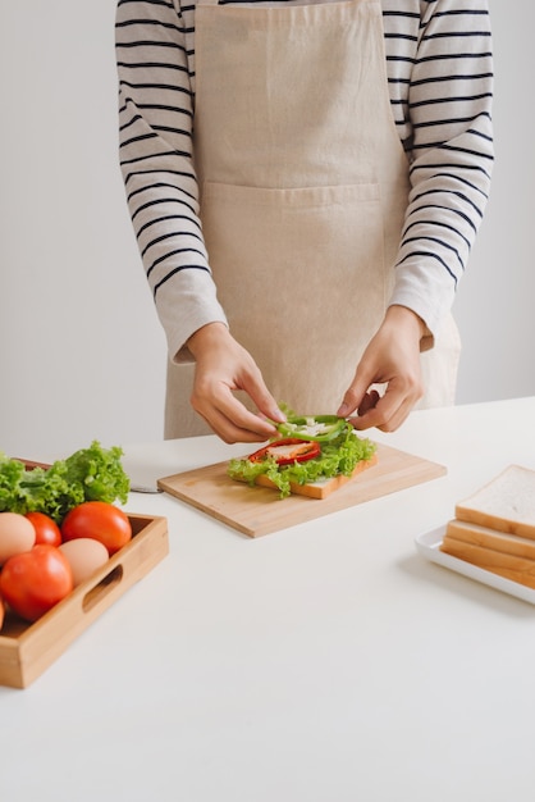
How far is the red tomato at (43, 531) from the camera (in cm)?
94.4
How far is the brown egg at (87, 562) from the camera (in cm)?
90.7
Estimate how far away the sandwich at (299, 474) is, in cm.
125.5
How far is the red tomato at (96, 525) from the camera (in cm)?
96.3
